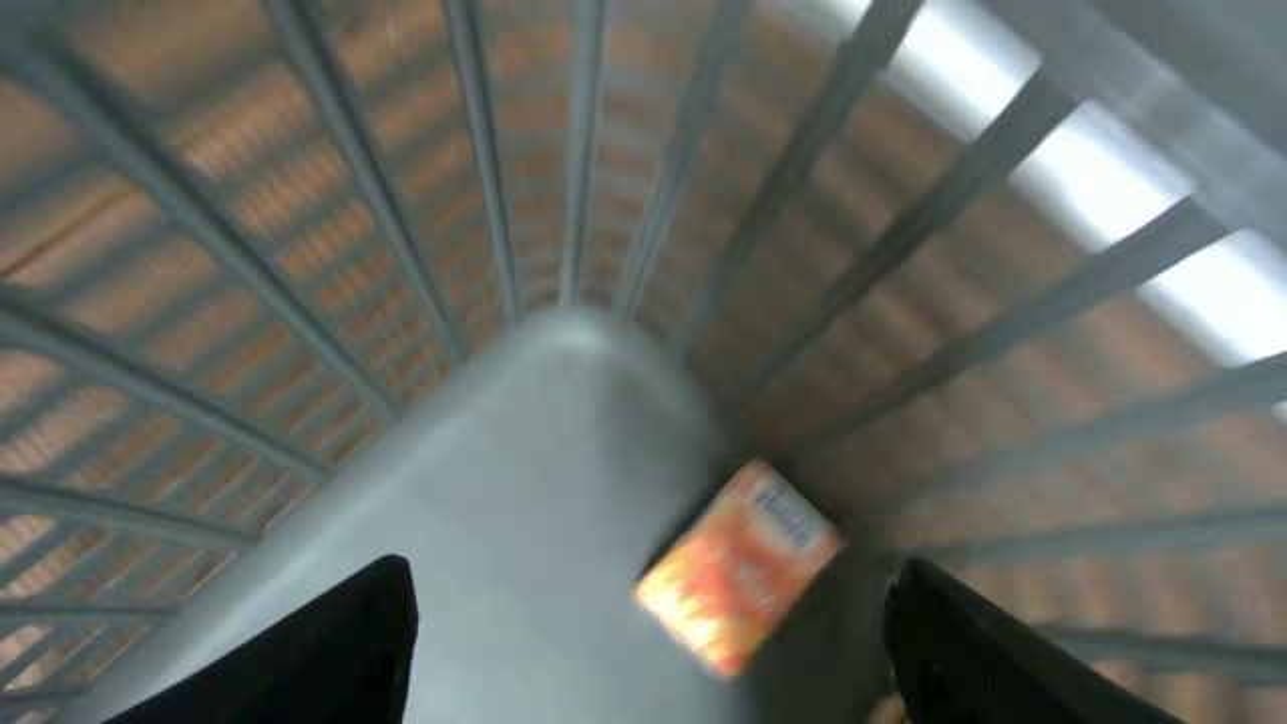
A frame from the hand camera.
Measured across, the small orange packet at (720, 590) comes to five centimetres.
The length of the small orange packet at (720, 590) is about eight centimetres.
